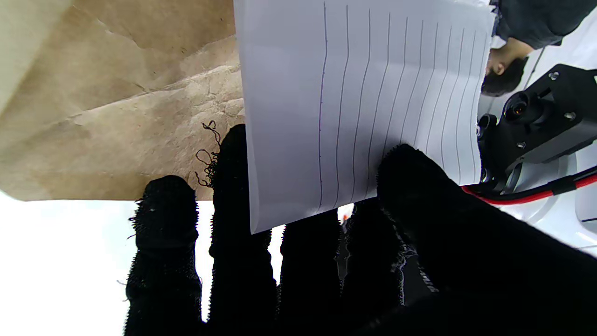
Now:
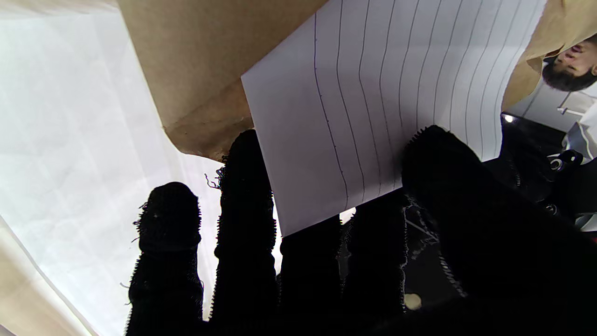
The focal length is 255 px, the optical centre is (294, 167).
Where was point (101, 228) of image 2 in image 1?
[39, 274]
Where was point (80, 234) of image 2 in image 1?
[14, 282]
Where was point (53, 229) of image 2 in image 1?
out of view
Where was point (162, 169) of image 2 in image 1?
[108, 202]
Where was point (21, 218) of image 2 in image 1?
out of view
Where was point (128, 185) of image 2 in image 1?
[68, 223]
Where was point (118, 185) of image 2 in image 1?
[57, 224]
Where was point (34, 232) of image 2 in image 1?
out of view
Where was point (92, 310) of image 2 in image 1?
out of view
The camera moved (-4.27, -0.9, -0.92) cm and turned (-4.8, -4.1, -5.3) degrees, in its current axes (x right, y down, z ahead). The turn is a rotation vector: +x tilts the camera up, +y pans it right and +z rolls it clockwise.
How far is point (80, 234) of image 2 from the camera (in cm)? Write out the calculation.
Match in image 1: (14, 282)
Lens distortion: too large to triangulate
Estimated depth ≈ 39.6 cm
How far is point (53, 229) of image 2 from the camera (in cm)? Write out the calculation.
Match in image 1: out of view, so can't triangulate
Estimated depth ≈ 37.0 cm
